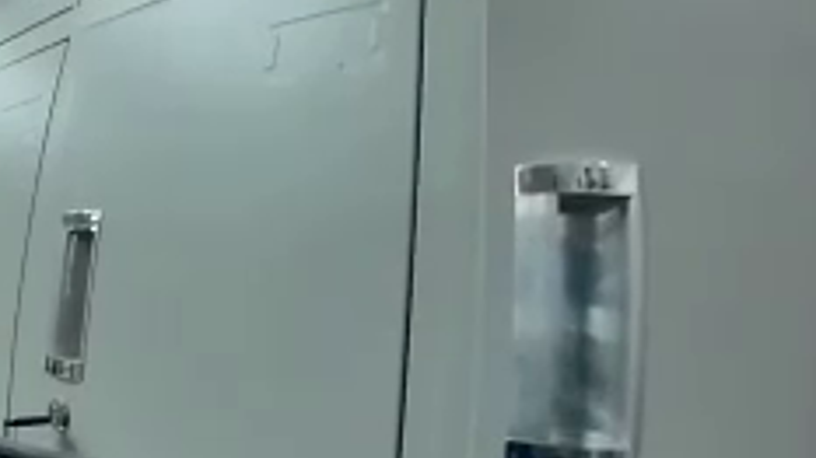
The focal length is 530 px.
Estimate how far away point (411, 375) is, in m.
0.211
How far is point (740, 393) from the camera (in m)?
0.155
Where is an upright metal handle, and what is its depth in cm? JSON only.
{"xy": [576, 323], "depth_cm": 18.4}
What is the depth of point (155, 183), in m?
0.296
